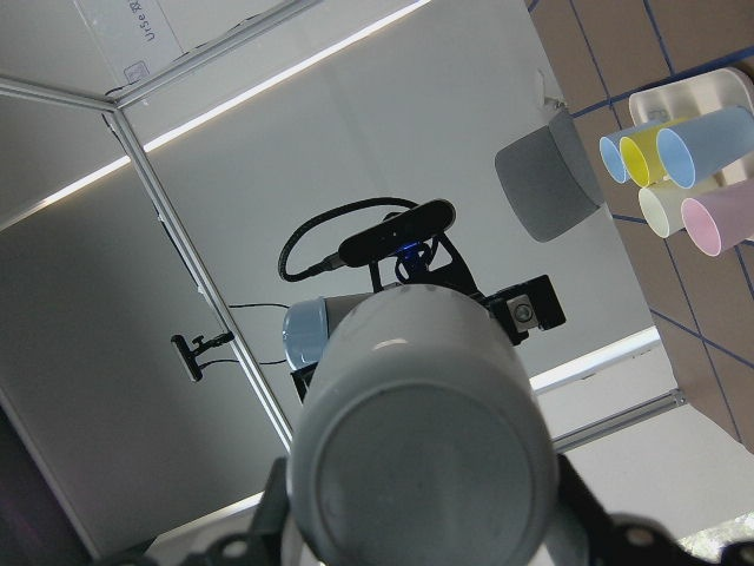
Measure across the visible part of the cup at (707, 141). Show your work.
Physical span ≈ 6.2 cm
Edges: (696, 118), (721, 167)
Span in the image = √((721 - 696)² + (167 - 118)²) = 55 px
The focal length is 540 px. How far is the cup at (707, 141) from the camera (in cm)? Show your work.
Depth = focal length × physical span / span in the image = 540 × 6.2 / 55 = 60.9 cm
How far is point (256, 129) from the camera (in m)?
2.33
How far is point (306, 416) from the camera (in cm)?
12.9
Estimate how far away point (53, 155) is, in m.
2.37
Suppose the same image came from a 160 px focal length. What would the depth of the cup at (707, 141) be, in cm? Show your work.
Depth = focal length × physical span / span in the image = 160 × 6.2 / 55 = 18.0 cm
